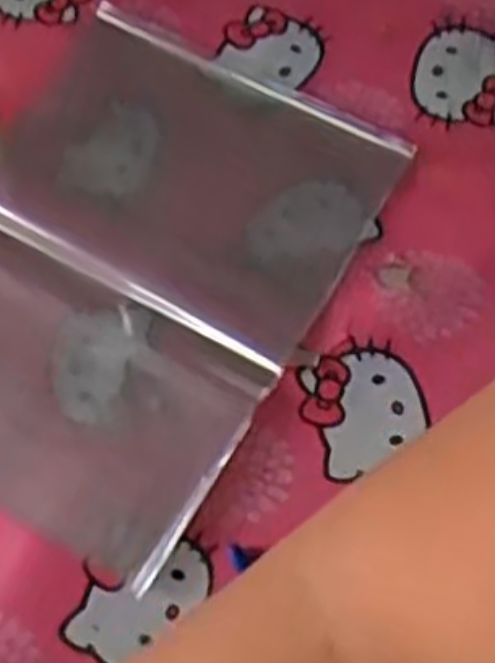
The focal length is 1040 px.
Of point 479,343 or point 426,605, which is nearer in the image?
point 426,605

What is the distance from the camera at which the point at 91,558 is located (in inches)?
23.91

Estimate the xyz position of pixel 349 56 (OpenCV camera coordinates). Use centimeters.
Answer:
(7.1, -19.2, 71.4)

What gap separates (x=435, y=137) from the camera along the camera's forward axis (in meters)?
0.69

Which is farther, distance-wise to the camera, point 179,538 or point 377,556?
point 179,538

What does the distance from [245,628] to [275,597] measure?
0.038 ft

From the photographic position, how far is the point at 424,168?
2.234 feet

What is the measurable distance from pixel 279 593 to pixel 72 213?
46.2 cm

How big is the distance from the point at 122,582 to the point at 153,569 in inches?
0.72

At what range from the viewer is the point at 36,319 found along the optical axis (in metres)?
0.67

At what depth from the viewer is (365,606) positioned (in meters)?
0.26

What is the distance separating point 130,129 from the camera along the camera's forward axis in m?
0.70

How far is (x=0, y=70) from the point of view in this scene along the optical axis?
728mm

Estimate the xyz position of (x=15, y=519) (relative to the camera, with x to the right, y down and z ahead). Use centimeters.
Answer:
(-13.2, 10.7, 62.1)

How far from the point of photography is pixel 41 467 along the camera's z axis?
2.072ft

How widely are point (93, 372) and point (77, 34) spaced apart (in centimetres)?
25.3

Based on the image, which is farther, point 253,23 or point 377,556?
point 253,23

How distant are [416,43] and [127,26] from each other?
0.668 ft

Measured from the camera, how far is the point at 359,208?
66.7 centimetres

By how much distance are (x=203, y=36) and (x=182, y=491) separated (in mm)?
310

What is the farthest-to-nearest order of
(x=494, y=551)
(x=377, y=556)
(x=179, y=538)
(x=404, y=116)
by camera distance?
(x=404, y=116), (x=179, y=538), (x=377, y=556), (x=494, y=551)

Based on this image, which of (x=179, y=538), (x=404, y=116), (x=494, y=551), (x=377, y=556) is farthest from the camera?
(x=404, y=116)

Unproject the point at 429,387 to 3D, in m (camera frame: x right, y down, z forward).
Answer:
(0.110, 0.034, 0.625)
